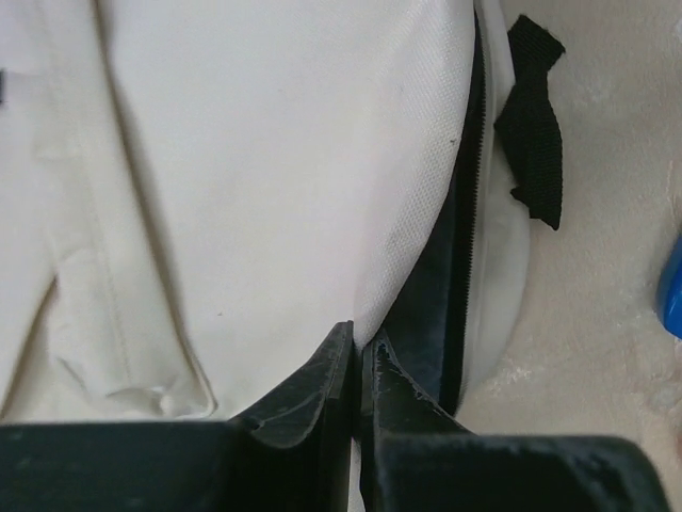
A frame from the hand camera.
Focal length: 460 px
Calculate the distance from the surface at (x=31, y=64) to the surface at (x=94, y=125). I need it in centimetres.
The 3D distance between the surface at (x=31, y=64) and the surface at (x=94, y=125) comes to 4.1 centimetres.
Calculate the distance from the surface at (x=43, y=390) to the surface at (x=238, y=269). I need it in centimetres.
The 3D distance between the surface at (x=43, y=390) and the surface at (x=238, y=269) comes to 17.8 centimetres.
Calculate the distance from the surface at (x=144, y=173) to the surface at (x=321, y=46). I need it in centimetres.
The 3D distance between the surface at (x=144, y=173) and the surface at (x=321, y=46) comes to 11.0 centimetres.
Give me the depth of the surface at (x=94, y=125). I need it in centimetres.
From the lens, the surface at (x=94, y=125) is about 23.5 centimetres away.
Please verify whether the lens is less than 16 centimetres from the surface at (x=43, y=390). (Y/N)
N
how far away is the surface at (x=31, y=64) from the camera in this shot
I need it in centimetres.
Seen from the camera, the surface at (x=31, y=64) lies at a depth of 23.5 centimetres.
